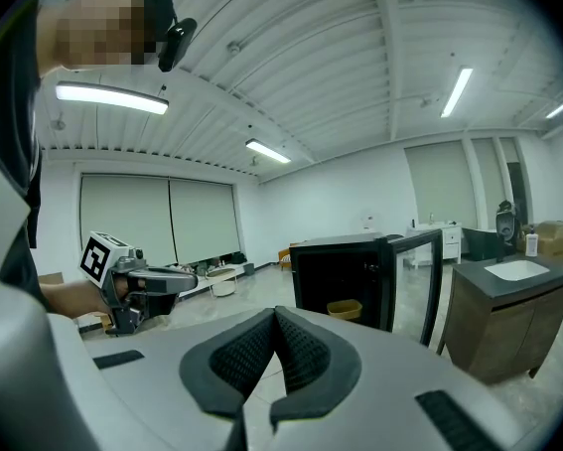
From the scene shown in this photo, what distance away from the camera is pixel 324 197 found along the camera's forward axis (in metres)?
3.758

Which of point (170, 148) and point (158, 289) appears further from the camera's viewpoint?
point (170, 148)

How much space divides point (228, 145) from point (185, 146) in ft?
2.787

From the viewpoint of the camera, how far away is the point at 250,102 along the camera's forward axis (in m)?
1.767

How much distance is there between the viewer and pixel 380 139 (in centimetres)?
283.2

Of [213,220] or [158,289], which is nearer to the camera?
[158,289]

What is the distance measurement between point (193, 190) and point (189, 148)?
1021 millimetres

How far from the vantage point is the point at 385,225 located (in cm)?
297.6

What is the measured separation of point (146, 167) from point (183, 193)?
37.82 inches

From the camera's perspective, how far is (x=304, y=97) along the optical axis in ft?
5.881

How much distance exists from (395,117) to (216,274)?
4.572m

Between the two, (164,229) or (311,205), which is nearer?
(164,229)

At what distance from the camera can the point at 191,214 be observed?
3117 mm

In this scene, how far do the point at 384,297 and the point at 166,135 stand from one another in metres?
3.205

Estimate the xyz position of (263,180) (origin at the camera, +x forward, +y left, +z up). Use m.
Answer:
(4.716, 0.571, 1.457)

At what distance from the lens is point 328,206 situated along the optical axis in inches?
145.96

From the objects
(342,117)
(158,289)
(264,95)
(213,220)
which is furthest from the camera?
(213,220)

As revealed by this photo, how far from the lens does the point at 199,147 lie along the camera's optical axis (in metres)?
2.561

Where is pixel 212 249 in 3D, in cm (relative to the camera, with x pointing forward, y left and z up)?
(346.9, 169.0, -59.1)

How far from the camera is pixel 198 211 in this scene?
3.257 m

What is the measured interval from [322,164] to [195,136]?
3.003 metres

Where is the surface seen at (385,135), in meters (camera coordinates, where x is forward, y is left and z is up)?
(2.751, -2.356, 2.061)

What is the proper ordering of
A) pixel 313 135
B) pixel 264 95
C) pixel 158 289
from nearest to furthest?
pixel 158 289, pixel 264 95, pixel 313 135
